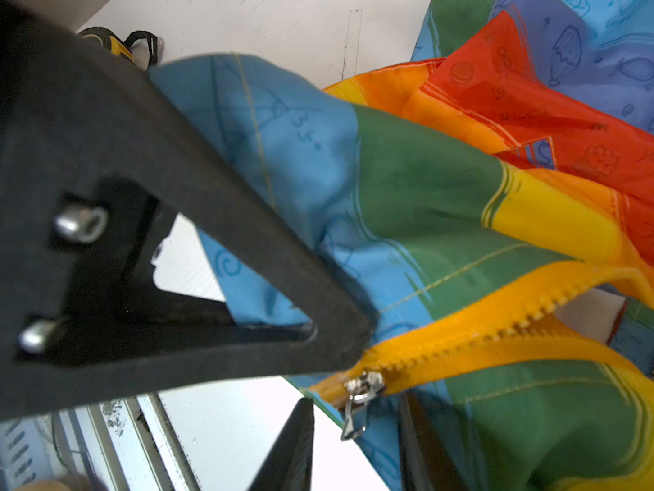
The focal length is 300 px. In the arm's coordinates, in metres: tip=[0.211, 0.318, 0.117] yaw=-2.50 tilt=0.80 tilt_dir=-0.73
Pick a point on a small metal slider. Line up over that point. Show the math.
Small metal slider: at (366, 386)
Going straight down, the gripper lands at: (351, 413)
Offset right in the picture ~ 0.007 m
Offset up in the picture ~ 0.009 m
Picture right, in the arm's axes = (cos(yaw), sin(yaw)) = (cos(-2.50), sin(-2.50)) = (-0.801, -0.598)
Picture up, in the arm's axes = (-sin(yaw), cos(yaw)) = (0.598, -0.801)
Move = offset right * picture right + offset up * picture up = 0.007 * (-0.801, -0.598) + 0.009 * (0.598, -0.801) = (0.000, -0.011) m
New position = tip + move = (0.211, 0.318) + (0.000, -0.011) = (0.211, 0.307) m
Length of the move = sqrt(0.000**2 + (-0.011)**2) = 0.011 m
Already lined up (within 0.02 m)? 0.011 < 0.02, so yes
